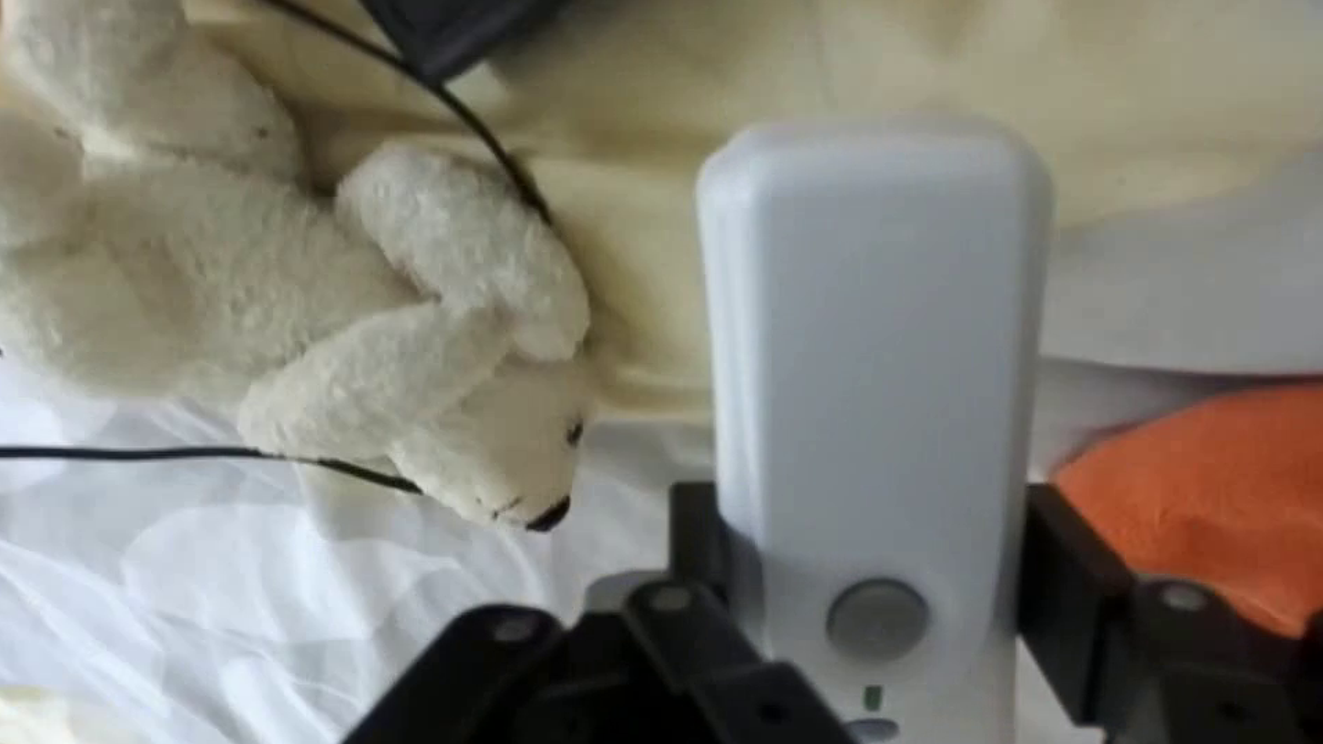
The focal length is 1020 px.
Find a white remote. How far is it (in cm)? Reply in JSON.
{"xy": [873, 219], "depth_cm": 12.1}
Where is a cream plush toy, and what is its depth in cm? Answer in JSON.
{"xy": [362, 316], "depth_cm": 25.9}
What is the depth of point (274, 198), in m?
0.269
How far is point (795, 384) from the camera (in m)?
0.131
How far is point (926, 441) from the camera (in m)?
0.134
